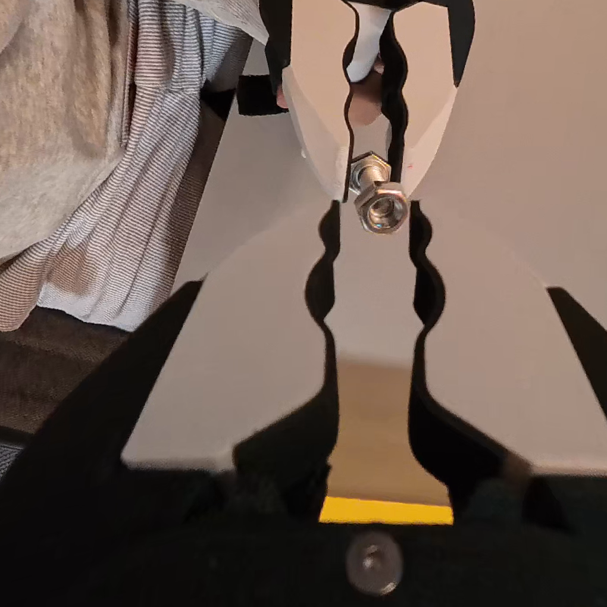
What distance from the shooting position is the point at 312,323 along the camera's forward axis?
0.088 metres

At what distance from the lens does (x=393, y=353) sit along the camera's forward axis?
1.422 ft

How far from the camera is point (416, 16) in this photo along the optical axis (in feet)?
0.606

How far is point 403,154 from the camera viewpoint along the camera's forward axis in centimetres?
17.2

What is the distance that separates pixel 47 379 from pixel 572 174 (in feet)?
4.228

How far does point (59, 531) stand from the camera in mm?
66

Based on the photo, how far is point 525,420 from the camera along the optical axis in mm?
69

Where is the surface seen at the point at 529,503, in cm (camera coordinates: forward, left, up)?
(6.5, -3.1, -2.6)

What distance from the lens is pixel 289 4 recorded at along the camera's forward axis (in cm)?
18.0

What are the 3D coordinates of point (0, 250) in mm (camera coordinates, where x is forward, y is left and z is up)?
(347, 193, 39)

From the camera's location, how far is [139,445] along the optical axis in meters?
0.073

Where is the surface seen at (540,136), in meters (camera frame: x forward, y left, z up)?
(0.350, -0.194, 0.136)

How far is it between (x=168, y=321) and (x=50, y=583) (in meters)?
0.041

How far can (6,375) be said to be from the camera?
1304mm
